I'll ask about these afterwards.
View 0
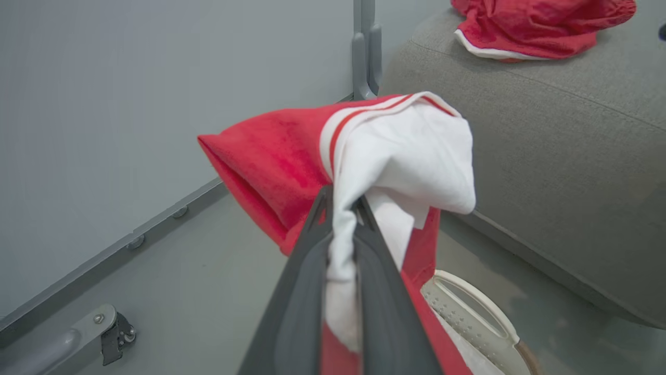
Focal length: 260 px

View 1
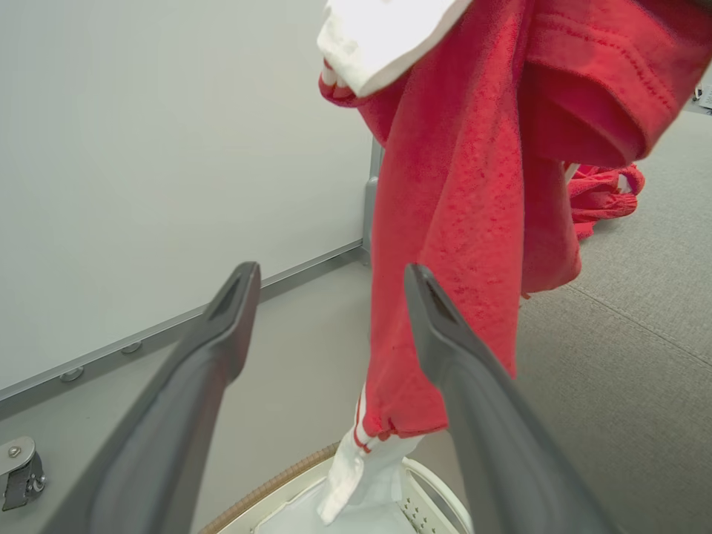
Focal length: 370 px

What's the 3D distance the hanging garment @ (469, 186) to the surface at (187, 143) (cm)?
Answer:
50
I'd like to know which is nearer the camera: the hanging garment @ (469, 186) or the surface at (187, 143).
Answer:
hanging garment @ (469, 186)
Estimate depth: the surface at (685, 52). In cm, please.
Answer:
11
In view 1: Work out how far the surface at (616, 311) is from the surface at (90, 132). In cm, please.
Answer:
63
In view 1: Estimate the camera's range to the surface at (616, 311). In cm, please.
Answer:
37
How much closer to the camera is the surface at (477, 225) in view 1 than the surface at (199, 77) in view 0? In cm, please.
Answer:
28
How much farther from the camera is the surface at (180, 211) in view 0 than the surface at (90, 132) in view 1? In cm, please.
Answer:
16
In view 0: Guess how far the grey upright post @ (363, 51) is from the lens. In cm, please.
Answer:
67
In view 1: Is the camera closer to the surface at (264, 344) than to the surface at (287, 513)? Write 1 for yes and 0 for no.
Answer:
0
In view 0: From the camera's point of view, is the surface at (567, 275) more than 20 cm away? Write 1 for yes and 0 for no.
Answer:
1
